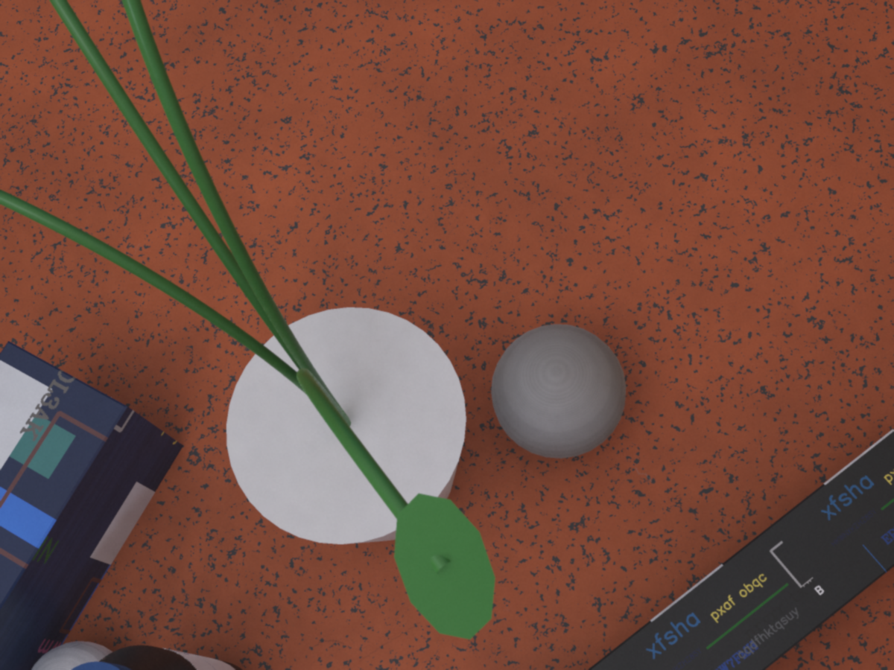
Between the spot at pixel 726,645 and the spot at pixel 666,415, the lens is nearest to the spot at pixel 726,645.
From the spot at pixel 205,661 to the spot at pixel 318,465 it is nine centimetres.
Depth-wise, of the ball at 559,391 and the spot at pixel 451,624, the nearer is the spot at pixel 451,624.
The camera depth at the spot at pixel 45,536 is forty-eight centimetres.
Between the spot at pixel 318,465 and the spot at pixel 723,373, the one that lies farther from the camera is the spot at pixel 723,373.
From the lens, the spot at pixel 205,661 is about forty-eight centimetres away.
Straight-line distance, the spot at pixel 726,645 to the ball at 559,391: twelve centimetres.
